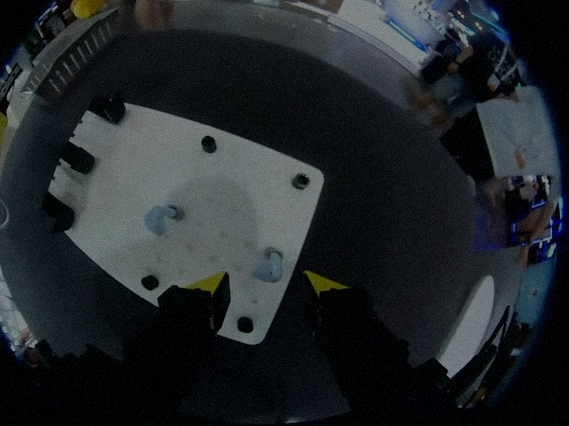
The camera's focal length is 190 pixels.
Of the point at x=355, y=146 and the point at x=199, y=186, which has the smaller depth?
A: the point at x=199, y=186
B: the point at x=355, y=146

A

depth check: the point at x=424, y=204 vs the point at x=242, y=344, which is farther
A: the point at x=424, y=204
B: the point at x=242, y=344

A

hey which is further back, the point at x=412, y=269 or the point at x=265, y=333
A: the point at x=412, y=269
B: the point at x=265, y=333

A

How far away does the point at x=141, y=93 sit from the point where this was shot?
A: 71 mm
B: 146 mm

B

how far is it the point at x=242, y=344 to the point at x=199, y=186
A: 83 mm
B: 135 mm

B

